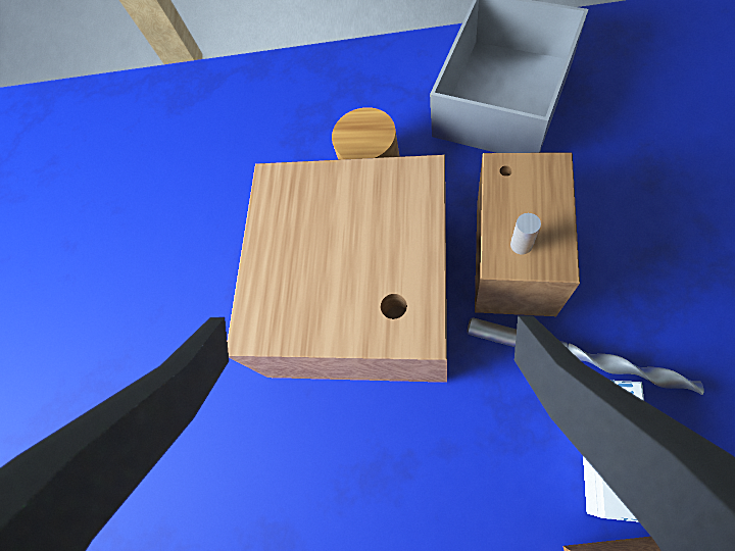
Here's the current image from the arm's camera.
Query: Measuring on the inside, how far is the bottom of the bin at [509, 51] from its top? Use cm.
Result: 3.3
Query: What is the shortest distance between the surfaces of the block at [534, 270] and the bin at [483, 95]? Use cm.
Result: 2.6
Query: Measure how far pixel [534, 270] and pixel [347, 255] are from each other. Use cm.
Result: 7.6
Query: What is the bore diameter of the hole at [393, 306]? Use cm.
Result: 1.1
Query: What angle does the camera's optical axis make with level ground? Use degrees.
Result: 67
